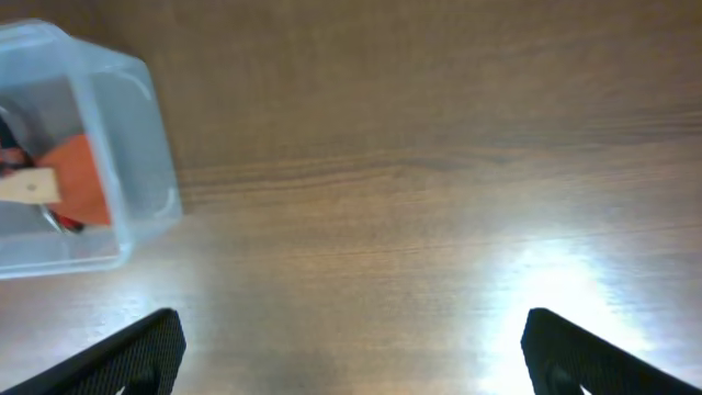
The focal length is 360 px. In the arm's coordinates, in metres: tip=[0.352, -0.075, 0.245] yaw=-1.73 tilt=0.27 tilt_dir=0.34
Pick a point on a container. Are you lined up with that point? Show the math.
Container: at (77, 88)
Spot straight below the gripper: (384, 184)
Offset right in the image ≈ -0.217 m
Offset up in the image ≈ 0.080 m
Image right, in the arm's axes = (cos(yaw), sin(yaw)) = (cos(-1.73), sin(-1.73)) = (-0.159, -0.987)
Image up, in the arm's axes = (-sin(yaw), cos(yaw)) = (0.987, -0.159)
Move = offset right * image right + offset up * image up = -0.217 * (-0.159, -0.987) + 0.080 * (0.987, -0.159) = (0.113, 0.201) m
New position = tip + move = (0.352, -0.075) + (0.113, 0.201) = (0.465, 0.126) m
Distance to move = sqrt(0.113^2 + 0.201^2) = 0.231 m
Lined up (within 0.02 m)? 0.231 >= 0.02, so no
